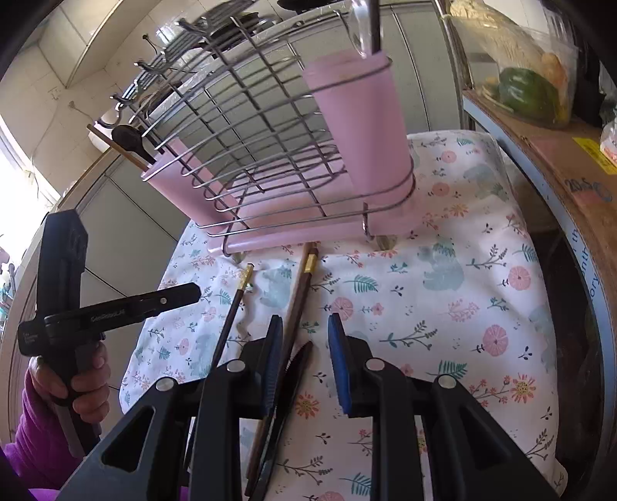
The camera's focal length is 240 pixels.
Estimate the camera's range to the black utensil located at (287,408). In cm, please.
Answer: 16.8 cm, roughly.
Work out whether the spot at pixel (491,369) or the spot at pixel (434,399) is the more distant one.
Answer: I think the spot at pixel (491,369).
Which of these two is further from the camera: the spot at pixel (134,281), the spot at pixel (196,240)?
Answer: The spot at pixel (134,281) sits farther back.
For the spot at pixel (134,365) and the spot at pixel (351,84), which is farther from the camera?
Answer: That would be the spot at pixel (134,365).
